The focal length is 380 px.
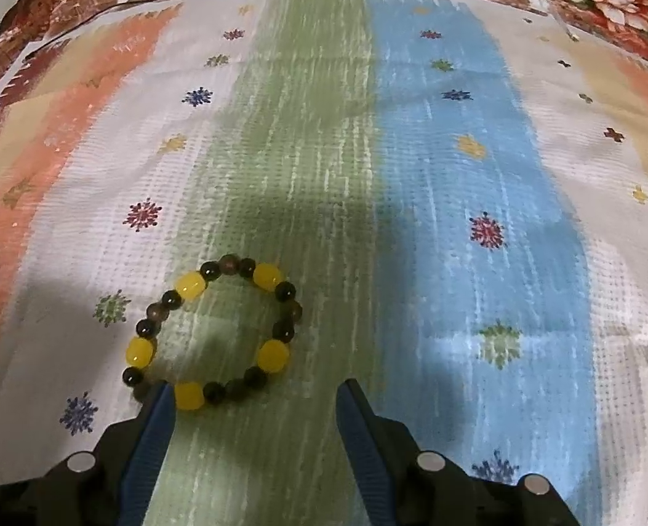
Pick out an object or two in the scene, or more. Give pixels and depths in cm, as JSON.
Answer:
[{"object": "striped cloth", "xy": [442, 243], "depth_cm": 18.4}]

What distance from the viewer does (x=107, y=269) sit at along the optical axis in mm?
185

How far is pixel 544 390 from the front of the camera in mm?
144

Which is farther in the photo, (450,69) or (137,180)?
(450,69)

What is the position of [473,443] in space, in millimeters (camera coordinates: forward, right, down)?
(136, 65, 72)

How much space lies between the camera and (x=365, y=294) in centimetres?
17.3

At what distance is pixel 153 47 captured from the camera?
1.044ft

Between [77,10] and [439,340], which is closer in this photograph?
[439,340]

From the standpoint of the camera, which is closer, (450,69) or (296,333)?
(296,333)

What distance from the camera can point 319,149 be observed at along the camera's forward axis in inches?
8.70

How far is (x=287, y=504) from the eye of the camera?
126 millimetres

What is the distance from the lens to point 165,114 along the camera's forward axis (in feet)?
0.82

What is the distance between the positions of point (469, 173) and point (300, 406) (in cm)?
15.8

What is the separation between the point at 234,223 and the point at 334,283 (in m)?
0.06

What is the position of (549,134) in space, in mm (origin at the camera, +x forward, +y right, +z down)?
(229, 167, -95)

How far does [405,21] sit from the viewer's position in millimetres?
315

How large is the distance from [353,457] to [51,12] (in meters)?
0.84

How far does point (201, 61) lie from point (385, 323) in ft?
0.90
